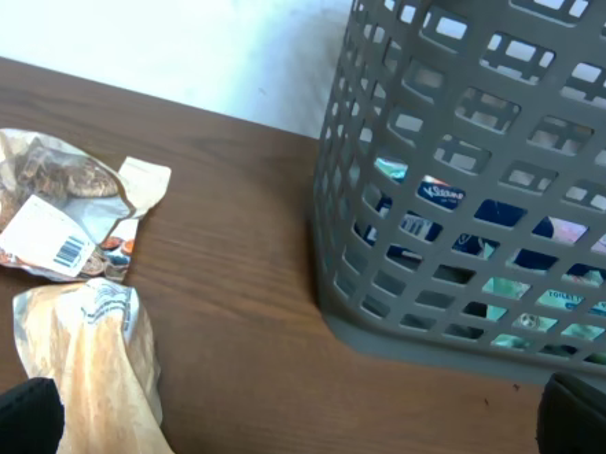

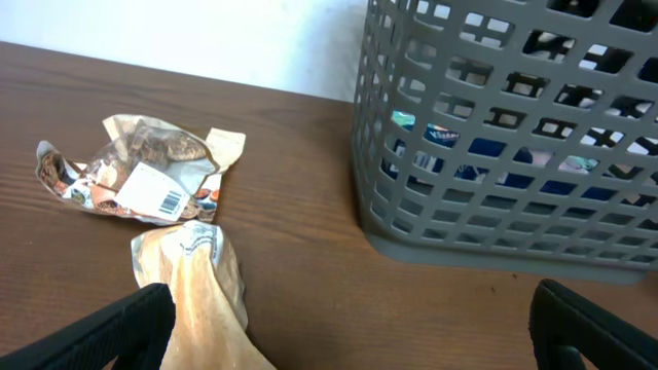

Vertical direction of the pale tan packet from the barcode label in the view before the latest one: down
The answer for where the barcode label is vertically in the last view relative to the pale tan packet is up.
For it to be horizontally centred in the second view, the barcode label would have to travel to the right.
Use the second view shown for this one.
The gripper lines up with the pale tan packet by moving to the left.
